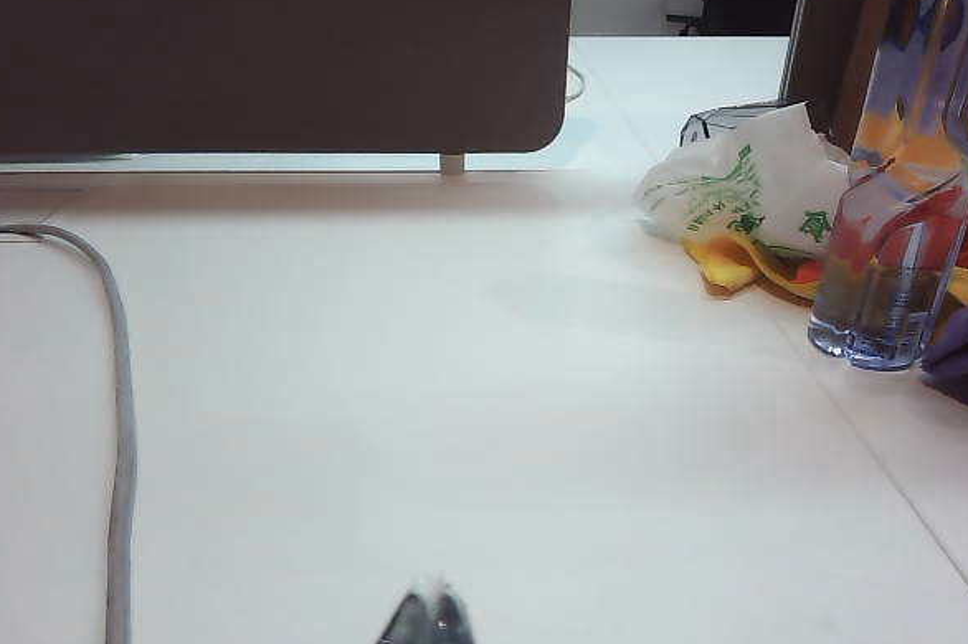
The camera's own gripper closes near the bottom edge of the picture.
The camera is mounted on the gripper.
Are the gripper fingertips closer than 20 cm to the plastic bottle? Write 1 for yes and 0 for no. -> 0
